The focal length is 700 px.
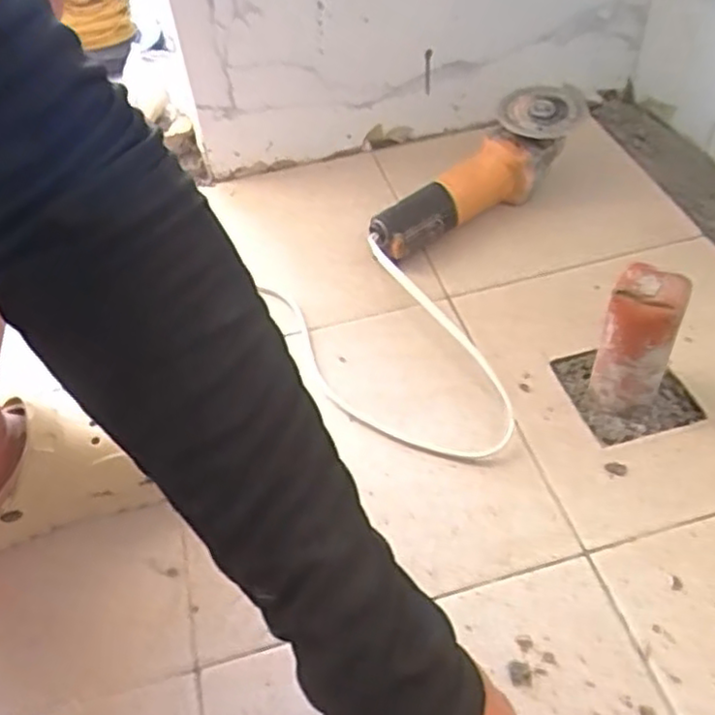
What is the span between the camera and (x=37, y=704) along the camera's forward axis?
485 millimetres

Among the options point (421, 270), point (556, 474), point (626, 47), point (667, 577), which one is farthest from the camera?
point (626, 47)

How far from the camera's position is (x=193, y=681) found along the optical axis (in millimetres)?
486

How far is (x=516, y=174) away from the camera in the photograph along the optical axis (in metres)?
0.759

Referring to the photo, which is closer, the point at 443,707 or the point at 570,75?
the point at 443,707

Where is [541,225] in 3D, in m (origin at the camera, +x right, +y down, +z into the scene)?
(0.207, -0.149, 0.786)

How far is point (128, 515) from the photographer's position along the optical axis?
56.7 cm

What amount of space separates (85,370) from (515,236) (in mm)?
581

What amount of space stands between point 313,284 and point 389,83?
0.279 meters

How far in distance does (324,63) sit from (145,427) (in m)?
0.641

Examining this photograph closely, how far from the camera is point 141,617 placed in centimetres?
52.3

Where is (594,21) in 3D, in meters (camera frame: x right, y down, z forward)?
(0.278, -0.394, 0.819)

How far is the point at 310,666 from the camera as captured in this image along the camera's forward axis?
0.276 m

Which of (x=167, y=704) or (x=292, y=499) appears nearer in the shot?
(x=292, y=499)

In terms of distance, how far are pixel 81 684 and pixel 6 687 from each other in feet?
0.179

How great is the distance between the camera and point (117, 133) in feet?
0.885

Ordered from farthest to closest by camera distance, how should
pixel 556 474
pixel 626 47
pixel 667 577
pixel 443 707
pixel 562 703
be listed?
1. pixel 626 47
2. pixel 556 474
3. pixel 667 577
4. pixel 562 703
5. pixel 443 707

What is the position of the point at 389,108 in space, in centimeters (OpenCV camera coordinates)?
(4.0, -30.7, 85.7)

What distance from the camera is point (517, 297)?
711mm

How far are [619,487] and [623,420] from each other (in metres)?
0.073

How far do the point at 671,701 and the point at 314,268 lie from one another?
514mm

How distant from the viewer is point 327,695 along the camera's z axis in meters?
0.277
